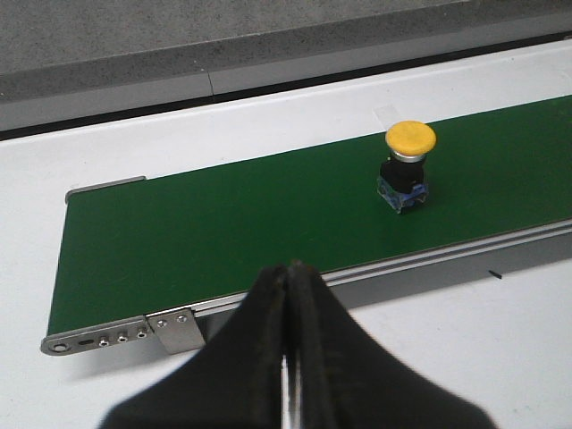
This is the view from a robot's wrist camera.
So how far away from us is pixel column 535, row 412 in this picture? (Unit: cm)
=> ~33.8 cm
hey which is further back, pixel column 298, row 375 or pixel column 243, row 30
=> pixel column 243, row 30
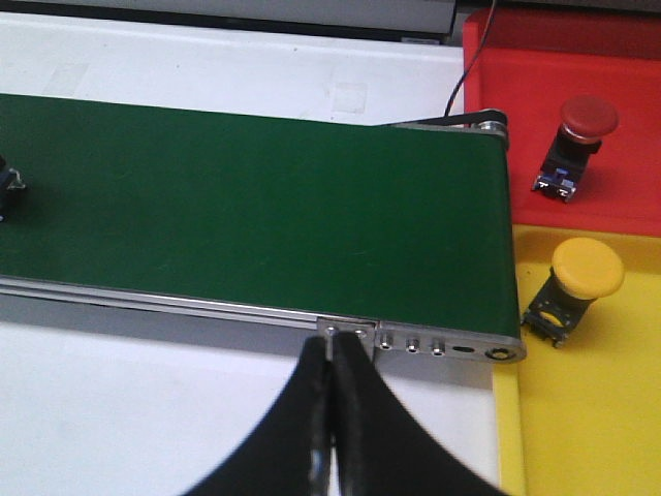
So how far away from us is pixel column 58, row 479 in this picture? (Unit: cm)
=> ~30.5 cm
hey which is further back, pixel column 260, row 284 or pixel column 113, row 130
=> pixel column 113, row 130
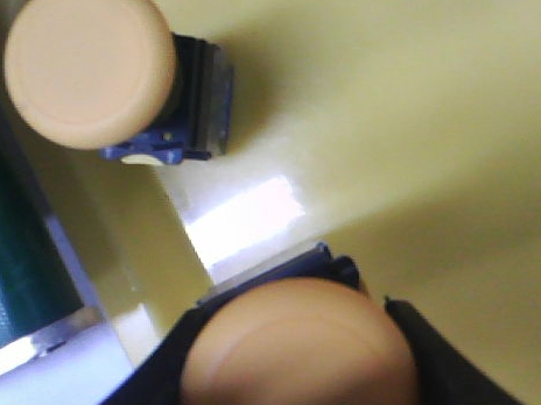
So how far away from us is pixel column 468, row 321 in this picture? (Unit: cm)
=> ~19.2 cm
hey which is further back, pixel column 36, row 254 or pixel column 407, row 133
=> pixel column 407, row 133
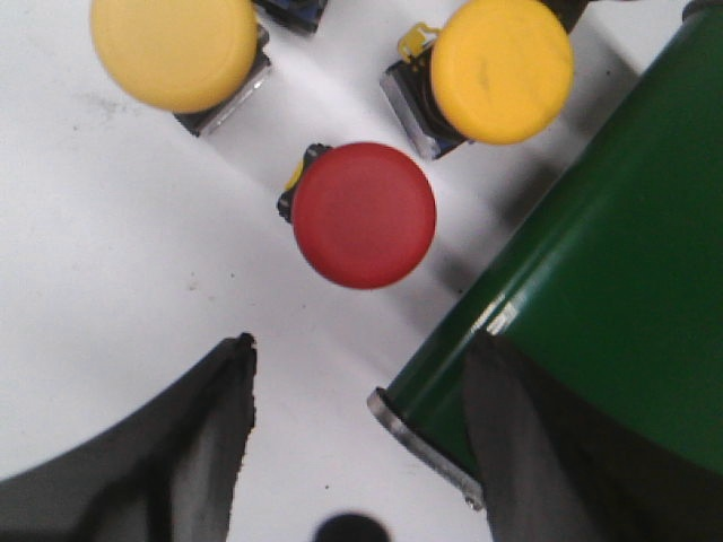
So how far away from us is pixel column 642, row 347 in this picture? (Unit: cm)
=> ~16.6 cm
hey which is further back, pixel column 58, row 279 or pixel column 368, row 189
=> pixel column 58, row 279
